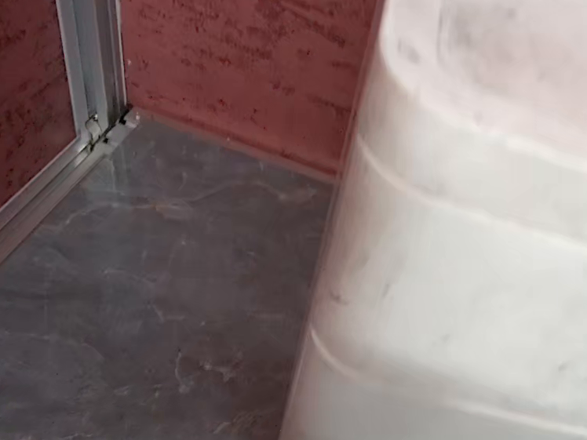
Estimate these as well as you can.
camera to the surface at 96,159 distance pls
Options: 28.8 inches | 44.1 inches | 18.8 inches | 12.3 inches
18.8 inches
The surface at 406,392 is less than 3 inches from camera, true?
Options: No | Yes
No
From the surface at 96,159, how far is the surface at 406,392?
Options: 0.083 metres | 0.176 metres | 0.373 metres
0.373 metres
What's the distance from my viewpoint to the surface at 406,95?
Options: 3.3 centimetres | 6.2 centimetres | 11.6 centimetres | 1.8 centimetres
11.6 centimetres
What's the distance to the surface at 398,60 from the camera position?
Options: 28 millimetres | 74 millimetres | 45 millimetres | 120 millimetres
120 millimetres
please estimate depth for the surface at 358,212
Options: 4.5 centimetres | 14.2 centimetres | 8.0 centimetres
14.2 centimetres
